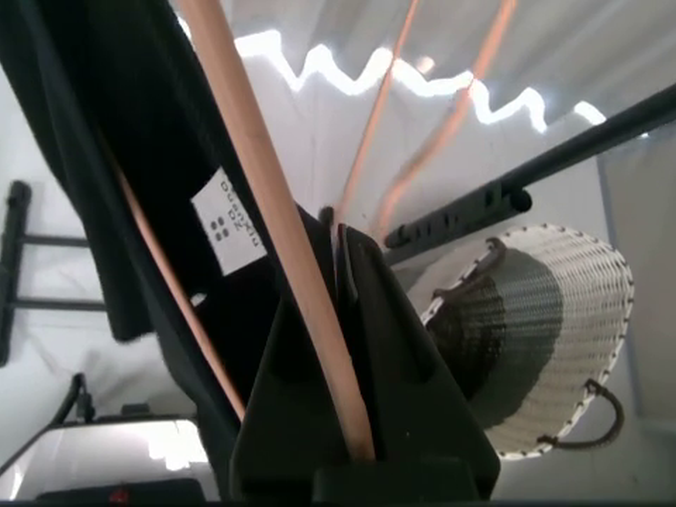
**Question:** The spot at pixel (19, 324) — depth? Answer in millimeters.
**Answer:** ~911 millimeters

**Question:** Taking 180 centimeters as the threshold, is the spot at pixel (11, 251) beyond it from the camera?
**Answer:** no

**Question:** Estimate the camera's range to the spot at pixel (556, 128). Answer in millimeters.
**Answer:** ~1445 millimeters

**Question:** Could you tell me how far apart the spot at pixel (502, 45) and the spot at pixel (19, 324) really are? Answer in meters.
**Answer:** ~1.331 meters

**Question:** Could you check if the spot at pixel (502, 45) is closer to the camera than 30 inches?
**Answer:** no

